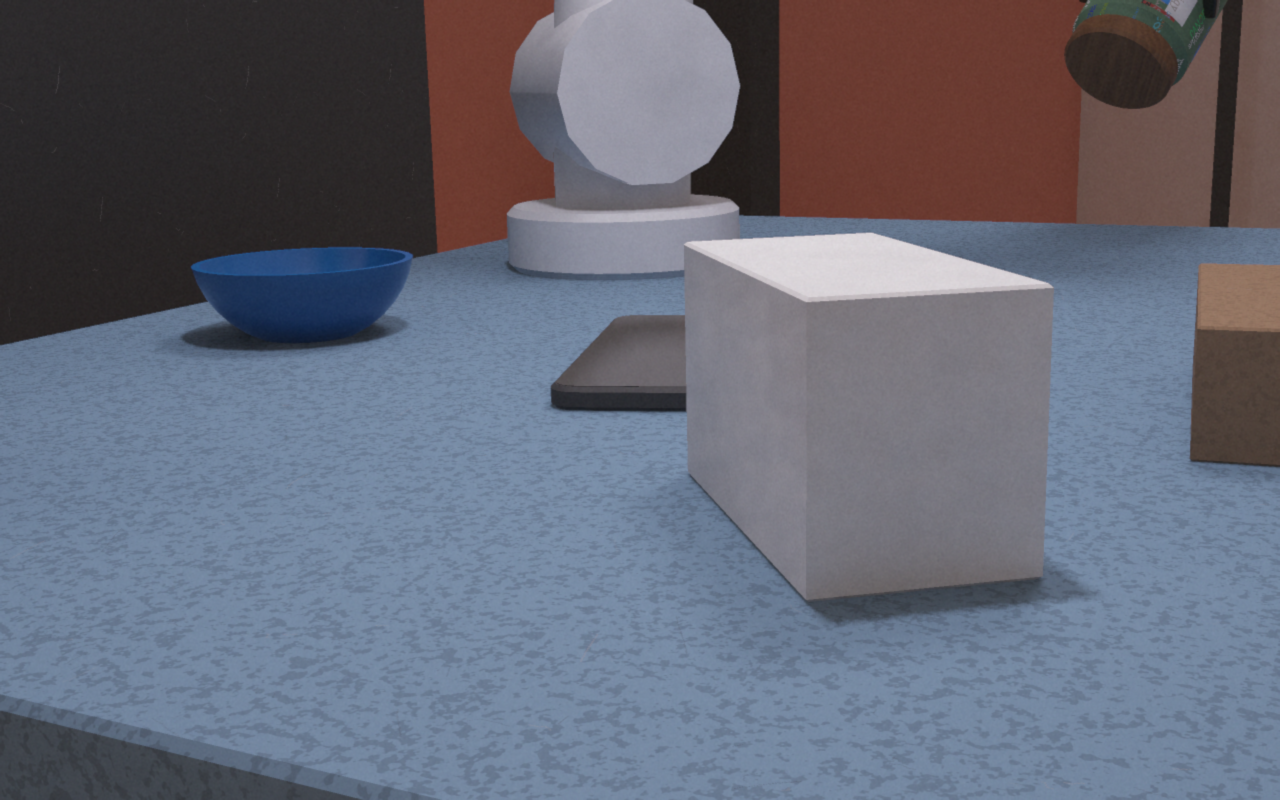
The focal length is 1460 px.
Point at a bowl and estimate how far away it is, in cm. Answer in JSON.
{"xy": [305, 295], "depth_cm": 58.7}
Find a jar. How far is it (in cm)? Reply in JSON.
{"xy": [1135, 48], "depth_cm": 87.0}
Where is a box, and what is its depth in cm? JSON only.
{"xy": [870, 410], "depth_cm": 29.7}
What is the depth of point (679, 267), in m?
0.777
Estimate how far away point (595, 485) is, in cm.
39.3
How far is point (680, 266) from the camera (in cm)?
77.7
